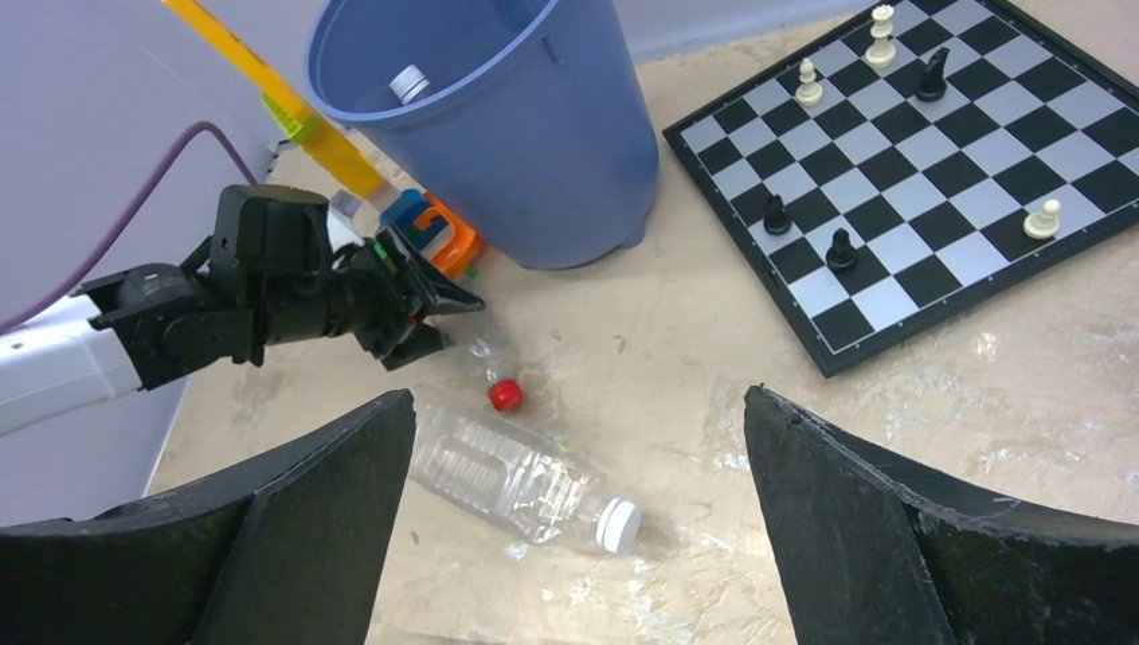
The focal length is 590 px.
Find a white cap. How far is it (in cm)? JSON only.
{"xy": [618, 524], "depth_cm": 43.2}
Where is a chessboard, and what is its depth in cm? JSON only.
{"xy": [899, 168], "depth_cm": 49.4}
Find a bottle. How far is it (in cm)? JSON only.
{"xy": [488, 464], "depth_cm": 47.2}
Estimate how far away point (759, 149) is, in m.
0.558
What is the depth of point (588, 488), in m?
0.449
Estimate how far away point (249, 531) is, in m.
0.073
